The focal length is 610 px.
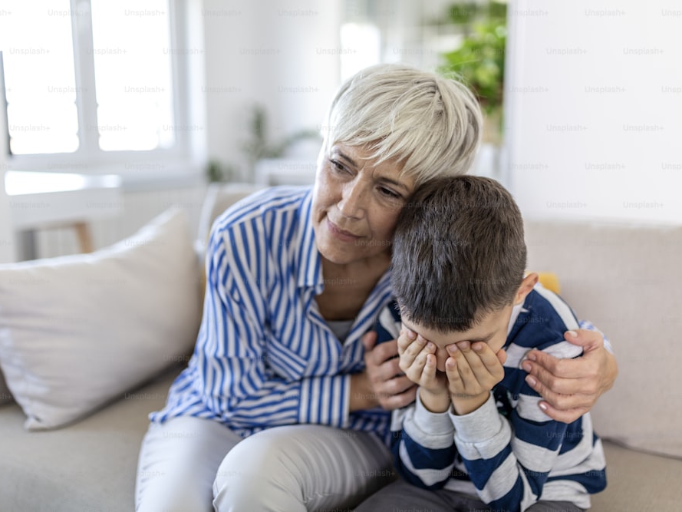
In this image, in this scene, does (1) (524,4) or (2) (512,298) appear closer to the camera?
(2) (512,298)

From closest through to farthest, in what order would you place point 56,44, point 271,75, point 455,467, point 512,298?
point 512,298 < point 455,467 < point 56,44 < point 271,75

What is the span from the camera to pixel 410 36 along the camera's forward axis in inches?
187

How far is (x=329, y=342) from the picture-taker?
1233mm

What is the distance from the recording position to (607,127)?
1871mm

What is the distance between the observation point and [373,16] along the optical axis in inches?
184

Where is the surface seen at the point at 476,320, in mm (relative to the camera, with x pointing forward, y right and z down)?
(892, 196, 93)

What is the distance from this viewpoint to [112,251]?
1518 millimetres

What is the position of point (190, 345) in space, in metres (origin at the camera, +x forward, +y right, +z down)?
(1.59, -0.39, 0.23)

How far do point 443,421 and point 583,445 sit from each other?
245 millimetres

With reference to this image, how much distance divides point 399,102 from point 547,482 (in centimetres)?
68

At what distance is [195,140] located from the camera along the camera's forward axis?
164 inches

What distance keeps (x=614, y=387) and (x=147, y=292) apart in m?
1.07

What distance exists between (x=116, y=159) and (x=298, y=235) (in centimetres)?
280

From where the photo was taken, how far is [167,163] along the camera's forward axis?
4.04m

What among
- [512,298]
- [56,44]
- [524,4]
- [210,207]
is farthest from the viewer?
[56,44]

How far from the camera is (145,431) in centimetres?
133

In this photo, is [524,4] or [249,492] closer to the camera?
[249,492]

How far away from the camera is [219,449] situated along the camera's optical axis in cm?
117

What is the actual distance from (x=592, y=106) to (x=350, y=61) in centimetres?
311

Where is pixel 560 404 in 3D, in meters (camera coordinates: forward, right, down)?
(0.95, 0.34, 0.23)

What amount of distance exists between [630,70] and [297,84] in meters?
3.03

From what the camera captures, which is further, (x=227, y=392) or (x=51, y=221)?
(x=51, y=221)
